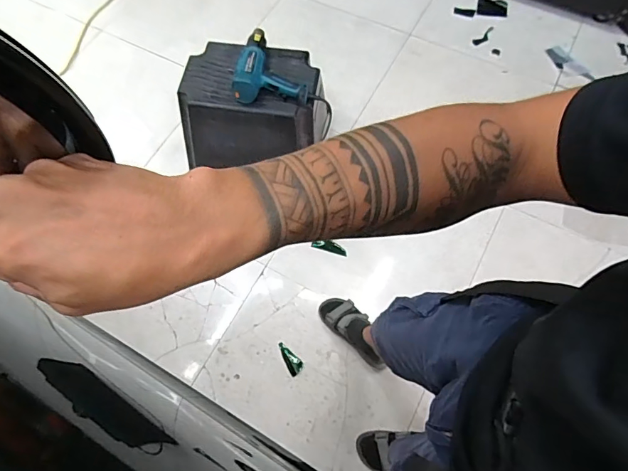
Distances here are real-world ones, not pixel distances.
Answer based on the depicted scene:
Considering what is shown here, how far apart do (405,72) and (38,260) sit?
185.6cm

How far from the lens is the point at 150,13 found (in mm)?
1843

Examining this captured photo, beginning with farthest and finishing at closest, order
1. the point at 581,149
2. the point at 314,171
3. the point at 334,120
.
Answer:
the point at 334,120
the point at 581,149
the point at 314,171

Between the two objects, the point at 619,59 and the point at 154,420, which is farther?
the point at 619,59

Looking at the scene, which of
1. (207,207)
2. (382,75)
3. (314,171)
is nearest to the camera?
(207,207)

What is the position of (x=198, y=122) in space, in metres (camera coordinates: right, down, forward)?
(-0.338, -0.327, 1.227)

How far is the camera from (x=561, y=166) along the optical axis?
263 millimetres

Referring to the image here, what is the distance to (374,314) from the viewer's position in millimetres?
1330

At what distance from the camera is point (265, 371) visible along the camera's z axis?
1.275m

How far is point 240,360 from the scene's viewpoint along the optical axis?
4.203 feet

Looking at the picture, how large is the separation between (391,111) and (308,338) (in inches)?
37.84

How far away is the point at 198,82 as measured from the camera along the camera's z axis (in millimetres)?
1217

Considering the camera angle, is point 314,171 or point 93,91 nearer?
point 314,171

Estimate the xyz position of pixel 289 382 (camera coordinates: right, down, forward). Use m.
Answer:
(-0.079, 0.435, 1.264)

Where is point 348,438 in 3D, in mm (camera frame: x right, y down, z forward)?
(92, 570, 1211)

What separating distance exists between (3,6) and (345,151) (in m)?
2.296

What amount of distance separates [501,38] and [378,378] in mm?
1492

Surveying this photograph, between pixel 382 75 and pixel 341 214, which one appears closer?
pixel 341 214

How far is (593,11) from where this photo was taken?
186.8 cm

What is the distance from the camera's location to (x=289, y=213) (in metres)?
0.211

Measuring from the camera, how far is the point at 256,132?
124.2 centimetres

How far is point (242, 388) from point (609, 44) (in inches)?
75.43

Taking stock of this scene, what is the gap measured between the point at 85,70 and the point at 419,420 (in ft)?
6.049
